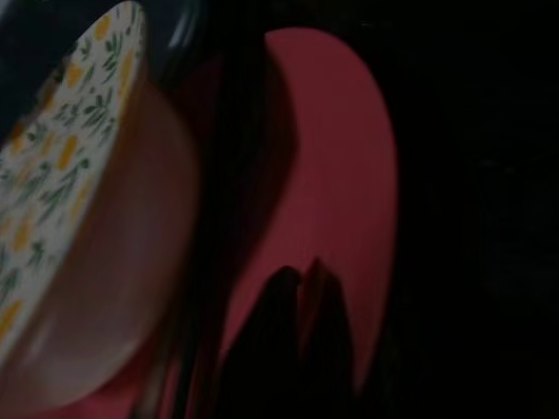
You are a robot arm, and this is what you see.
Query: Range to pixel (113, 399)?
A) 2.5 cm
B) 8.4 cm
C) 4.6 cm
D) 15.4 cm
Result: D
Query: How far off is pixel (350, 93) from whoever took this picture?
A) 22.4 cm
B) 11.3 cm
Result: B
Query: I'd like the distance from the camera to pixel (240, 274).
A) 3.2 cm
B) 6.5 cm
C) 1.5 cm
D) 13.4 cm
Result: D
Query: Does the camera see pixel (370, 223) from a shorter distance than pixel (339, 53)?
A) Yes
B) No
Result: A
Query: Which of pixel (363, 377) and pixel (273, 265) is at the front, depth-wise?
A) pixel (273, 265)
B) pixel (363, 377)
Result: B
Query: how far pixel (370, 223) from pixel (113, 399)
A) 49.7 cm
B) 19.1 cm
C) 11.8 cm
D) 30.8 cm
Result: C
